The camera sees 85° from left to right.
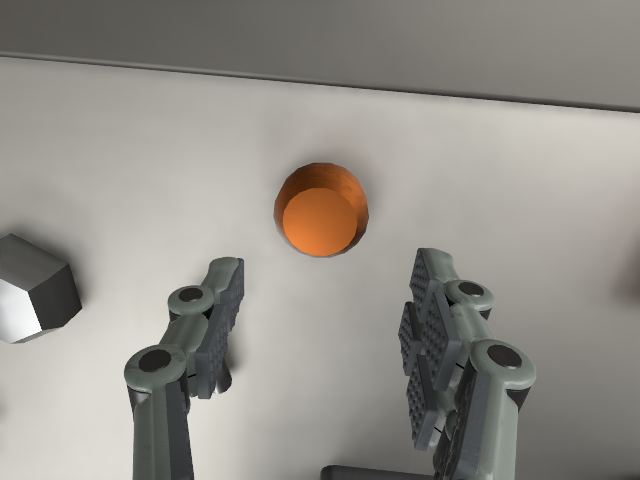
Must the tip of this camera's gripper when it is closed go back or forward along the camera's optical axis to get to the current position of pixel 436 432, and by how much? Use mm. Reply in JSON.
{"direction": "back", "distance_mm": 37}

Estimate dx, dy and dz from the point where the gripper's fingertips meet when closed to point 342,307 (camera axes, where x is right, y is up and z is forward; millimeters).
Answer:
(12, -20, 75)

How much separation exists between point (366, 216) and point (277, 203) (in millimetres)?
44

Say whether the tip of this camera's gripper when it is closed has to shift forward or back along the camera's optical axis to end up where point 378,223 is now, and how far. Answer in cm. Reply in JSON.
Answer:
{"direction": "forward", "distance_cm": 4.7}

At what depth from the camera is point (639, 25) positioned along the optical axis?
139mm

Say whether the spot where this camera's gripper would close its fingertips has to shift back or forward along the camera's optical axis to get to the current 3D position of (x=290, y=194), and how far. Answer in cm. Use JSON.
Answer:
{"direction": "forward", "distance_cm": 2.1}

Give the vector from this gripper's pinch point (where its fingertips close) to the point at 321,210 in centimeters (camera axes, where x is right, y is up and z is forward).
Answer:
(-0.1, 3.6, 2.2)

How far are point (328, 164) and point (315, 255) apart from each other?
4.6 centimetres

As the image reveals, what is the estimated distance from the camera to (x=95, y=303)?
23.0 centimetres

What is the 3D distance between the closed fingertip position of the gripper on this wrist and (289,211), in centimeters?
4.5

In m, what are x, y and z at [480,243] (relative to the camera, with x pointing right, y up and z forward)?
(0.088, -0.002, 0.193)

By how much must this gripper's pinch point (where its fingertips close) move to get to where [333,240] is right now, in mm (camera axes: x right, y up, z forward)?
(5, 22, 29)

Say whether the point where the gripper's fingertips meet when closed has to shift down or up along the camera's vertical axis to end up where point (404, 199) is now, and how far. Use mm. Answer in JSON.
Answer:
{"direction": "up", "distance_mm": 43}

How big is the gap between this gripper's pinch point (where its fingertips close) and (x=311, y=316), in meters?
0.084

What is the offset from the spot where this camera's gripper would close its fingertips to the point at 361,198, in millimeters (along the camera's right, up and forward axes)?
(18, 42, 24)

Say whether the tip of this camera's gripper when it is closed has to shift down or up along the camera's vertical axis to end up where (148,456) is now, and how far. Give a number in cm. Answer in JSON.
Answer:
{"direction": "down", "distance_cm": 2.3}

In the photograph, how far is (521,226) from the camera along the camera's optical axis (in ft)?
0.613

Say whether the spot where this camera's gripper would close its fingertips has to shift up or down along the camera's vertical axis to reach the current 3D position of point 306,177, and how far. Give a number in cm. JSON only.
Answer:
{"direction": "up", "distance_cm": 5.1}

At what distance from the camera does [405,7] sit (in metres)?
0.141

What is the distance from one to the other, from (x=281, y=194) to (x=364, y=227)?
1.73 inches
